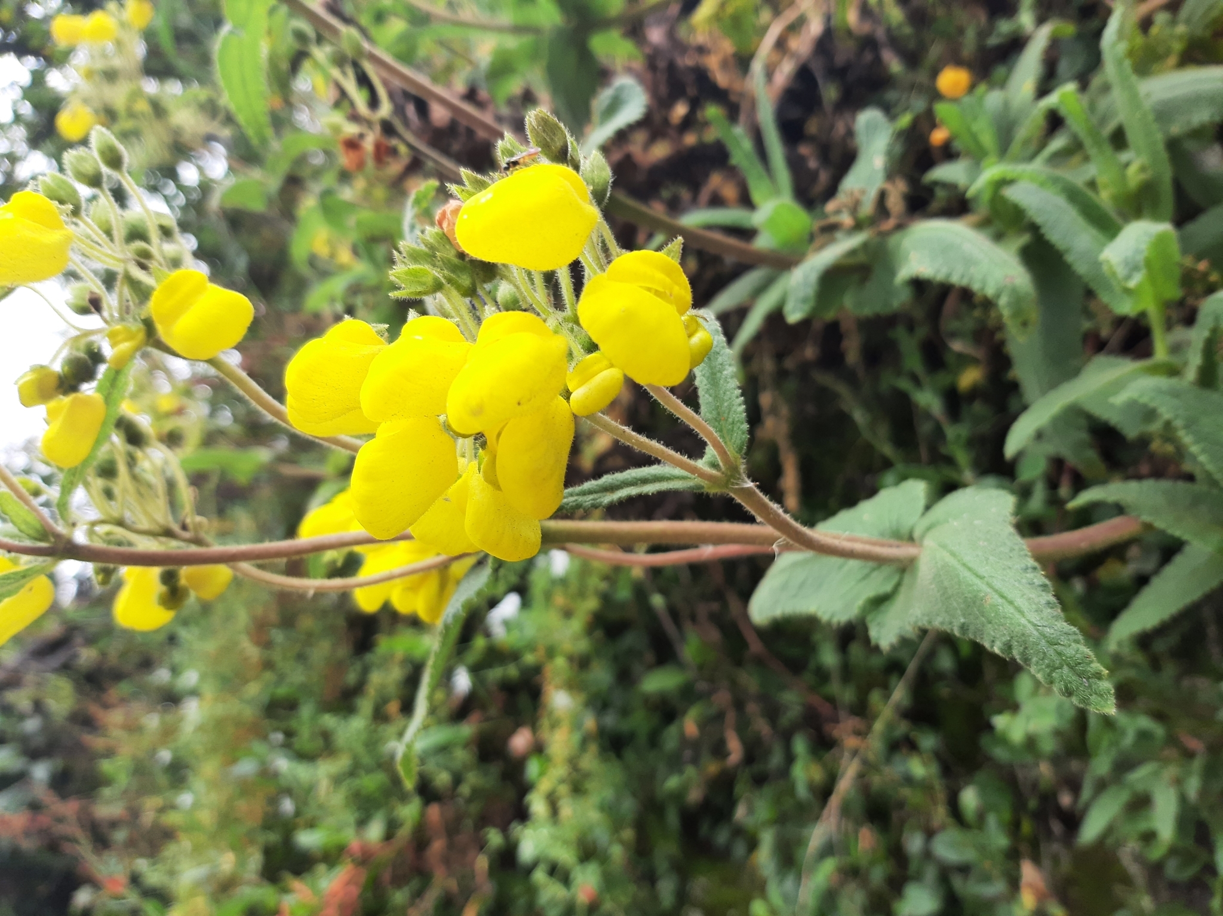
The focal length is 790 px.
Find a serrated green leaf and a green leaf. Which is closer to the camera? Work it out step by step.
Serrated green leaf: at (997, 596), depth ≈ 8.1 cm
Green leaf: at (437, 665), depth ≈ 10.6 cm
Compare the depths: 8.1 < 10.6
Answer: serrated green leaf
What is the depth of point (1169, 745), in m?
0.138
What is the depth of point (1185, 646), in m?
0.153
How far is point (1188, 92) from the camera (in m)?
0.129
